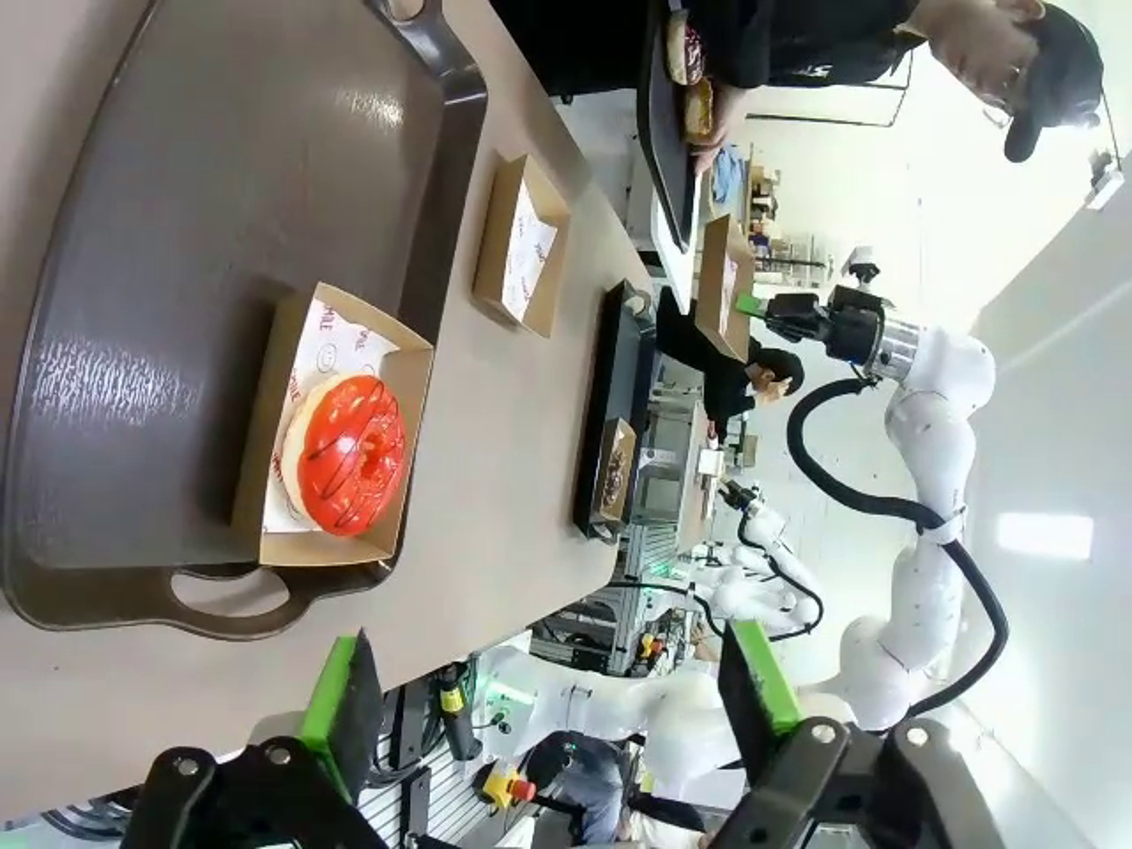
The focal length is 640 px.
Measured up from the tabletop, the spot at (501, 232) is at 2.1 centimeters.
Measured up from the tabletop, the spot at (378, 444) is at 4.2 centimeters.
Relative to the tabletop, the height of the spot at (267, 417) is 2.8 centimeters.
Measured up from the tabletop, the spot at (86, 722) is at 0.0 centimeters.
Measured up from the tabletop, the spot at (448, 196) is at 2.0 centimeters.
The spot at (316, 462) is 3.5 centimeters above the tabletop.
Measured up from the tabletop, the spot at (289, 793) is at 20.0 centimeters.
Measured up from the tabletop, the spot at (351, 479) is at 4.2 centimeters.
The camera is 25.9 centimeters above the tabletop.
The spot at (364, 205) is 0.0 centimeters above the tabletop.
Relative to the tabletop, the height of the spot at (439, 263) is 2.4 centimeters.
